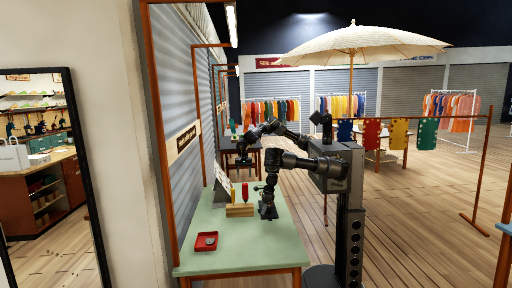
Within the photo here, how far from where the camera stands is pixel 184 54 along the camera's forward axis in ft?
6.598

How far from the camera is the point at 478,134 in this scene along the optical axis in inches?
311.47

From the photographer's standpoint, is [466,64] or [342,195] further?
[466,64]

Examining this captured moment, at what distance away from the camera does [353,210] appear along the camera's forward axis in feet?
5.206

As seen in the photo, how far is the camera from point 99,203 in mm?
1073

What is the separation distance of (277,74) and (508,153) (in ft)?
21.228

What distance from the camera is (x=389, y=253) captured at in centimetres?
252.6

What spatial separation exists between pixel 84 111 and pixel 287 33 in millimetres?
8560

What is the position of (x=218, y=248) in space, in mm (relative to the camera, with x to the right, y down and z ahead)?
(-207, 576, 1366)

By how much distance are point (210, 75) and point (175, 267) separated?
2803mm

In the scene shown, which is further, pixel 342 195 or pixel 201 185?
pixel 201 185

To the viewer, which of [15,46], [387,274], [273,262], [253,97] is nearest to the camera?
[15,46]

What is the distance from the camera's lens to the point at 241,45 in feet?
27.903

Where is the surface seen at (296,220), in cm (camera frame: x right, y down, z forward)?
(52.9, 99.8, 323.5)

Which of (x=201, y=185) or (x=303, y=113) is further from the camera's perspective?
(x=303, y=113)

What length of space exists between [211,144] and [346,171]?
7.530 feet

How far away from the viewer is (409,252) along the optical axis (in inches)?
99.53

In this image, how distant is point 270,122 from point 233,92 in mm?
7364

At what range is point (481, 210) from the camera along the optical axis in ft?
10.770

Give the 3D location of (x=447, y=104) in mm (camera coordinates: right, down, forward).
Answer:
(4954, -1022, 6413)

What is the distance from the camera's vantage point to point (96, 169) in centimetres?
104.2

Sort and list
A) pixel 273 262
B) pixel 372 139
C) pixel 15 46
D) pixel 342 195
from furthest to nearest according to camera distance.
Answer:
pixel 372 139
pixel 342 195
pixel 273 262
pixel 15 46

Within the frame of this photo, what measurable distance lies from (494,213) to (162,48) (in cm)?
427.2
